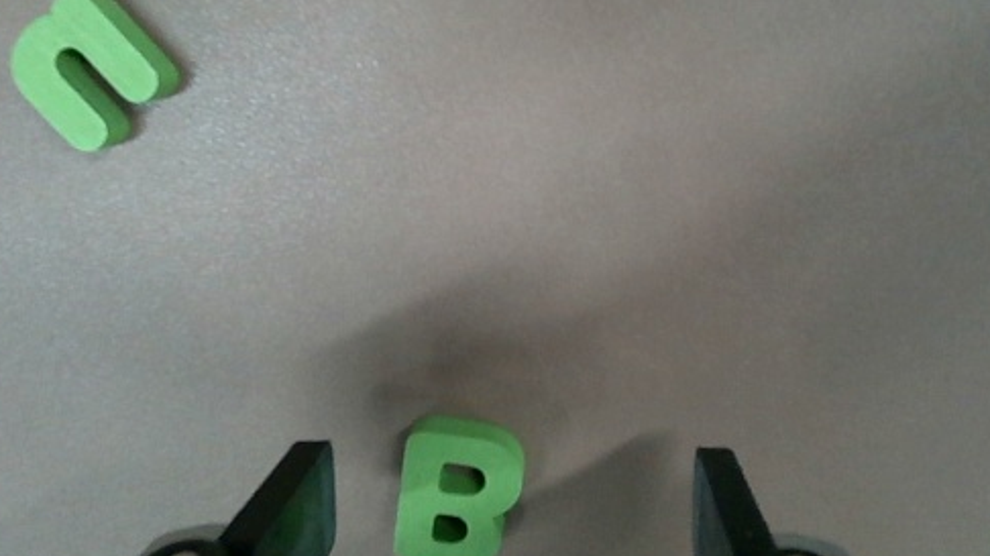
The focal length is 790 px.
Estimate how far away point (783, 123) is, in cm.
15.6
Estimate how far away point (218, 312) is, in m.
0.16
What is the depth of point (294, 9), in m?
0.15
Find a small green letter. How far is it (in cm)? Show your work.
Pixel: (463, 467)
Edge pixels: (401, 486), (514, 504)
Apparent size = √((514 - 401)² + (504 - 486)²) = 114 px
Physical size ≈ 2.4 cm
Depth = focal length × physical size / apparent size = 790 × 2.4 / 114 = 16.6 cm
